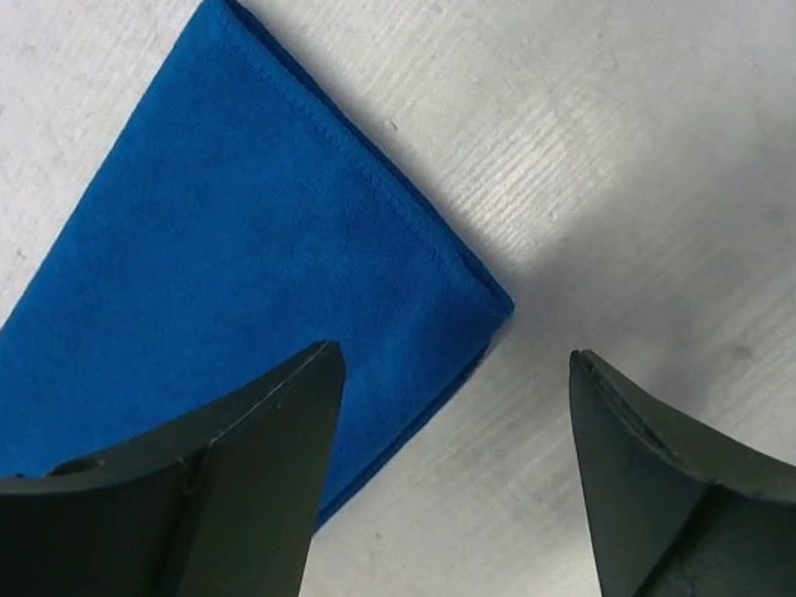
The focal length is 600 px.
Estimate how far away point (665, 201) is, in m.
0.176
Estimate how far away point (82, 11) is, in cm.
22.3
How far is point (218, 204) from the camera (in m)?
0.213
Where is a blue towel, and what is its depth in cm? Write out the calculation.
Location: (242, 231)
Edge pixels: (74, 212), (420, 424)
Apparent span = √((420 - 74)² + (424 - 212)²) = 406 px
Physical span ≈ 15.6 cm
Distance from the camera = focal length × physical span / apparent span = 600 × 15.6 / 406 = 23.1 cm
